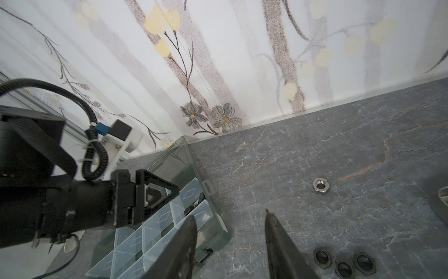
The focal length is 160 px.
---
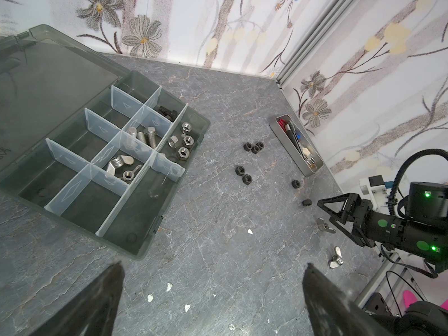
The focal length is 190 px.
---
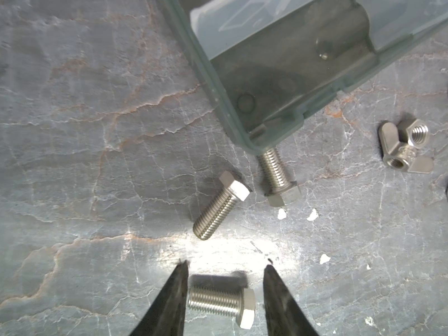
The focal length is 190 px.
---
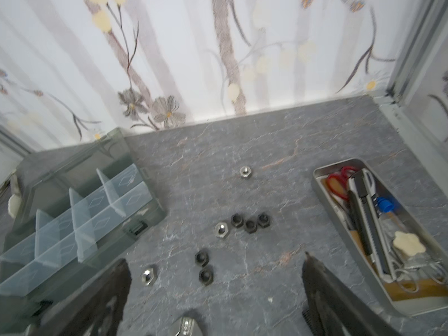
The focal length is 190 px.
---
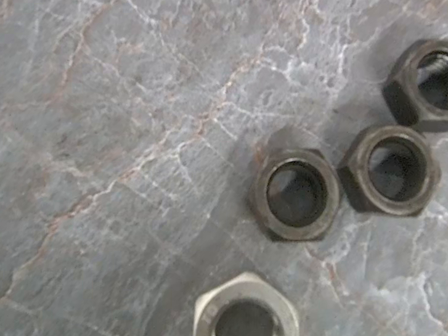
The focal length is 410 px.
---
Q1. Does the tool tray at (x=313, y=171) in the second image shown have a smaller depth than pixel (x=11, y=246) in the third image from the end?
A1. No

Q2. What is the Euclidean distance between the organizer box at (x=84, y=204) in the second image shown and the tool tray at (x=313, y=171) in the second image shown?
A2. Approximately 57.1 cm

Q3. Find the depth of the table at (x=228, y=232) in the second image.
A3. Approximately 38.4 cm

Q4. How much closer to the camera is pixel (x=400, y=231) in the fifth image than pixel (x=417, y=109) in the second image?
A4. 45.1 cm

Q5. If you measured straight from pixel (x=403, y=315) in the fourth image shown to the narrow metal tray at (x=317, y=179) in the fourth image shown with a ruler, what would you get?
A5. Approximately 17.7 cm

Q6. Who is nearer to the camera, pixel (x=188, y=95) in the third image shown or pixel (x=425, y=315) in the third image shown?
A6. Pixel (x=188, y=95) in the third image shown

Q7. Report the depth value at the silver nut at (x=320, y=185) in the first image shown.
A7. Approximately 28.0 cm

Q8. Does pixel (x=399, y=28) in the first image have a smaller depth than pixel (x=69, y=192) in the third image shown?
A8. No

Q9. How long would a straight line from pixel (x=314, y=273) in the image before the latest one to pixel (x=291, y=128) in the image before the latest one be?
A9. Approximately 40.9 cm

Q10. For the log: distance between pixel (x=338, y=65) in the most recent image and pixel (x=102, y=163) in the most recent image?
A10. Approximately 6.9 cm

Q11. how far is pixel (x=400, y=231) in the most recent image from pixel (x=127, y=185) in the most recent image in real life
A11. Approximately 7.3 cm

